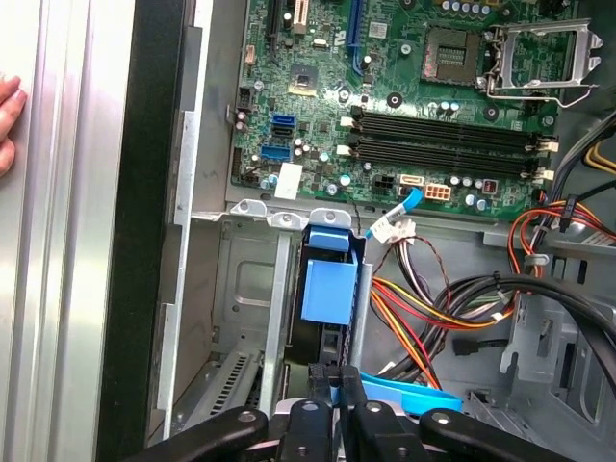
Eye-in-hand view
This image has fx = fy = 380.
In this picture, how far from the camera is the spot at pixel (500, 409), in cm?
30.6 cm
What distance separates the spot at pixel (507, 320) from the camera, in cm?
31.1 cm
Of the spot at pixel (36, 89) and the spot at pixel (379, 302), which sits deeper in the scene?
the spot at pixel (36, 89)
